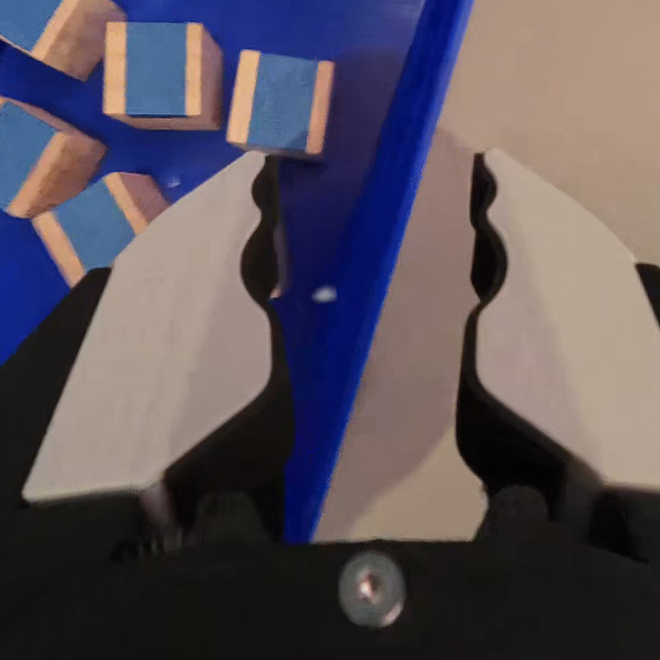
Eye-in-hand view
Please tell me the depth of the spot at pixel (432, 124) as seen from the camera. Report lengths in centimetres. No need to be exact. Close to 16 centimetres.
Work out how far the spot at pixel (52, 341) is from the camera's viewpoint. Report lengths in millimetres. 86 millimetres.
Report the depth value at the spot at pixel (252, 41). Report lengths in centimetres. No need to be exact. 25 centimetres from the camera.
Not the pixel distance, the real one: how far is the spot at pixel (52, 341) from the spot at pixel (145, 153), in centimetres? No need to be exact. ~21 centimetres
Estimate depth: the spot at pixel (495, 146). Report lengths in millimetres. 259 millimetres or so.
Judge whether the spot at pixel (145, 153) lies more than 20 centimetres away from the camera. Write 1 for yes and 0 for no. 1
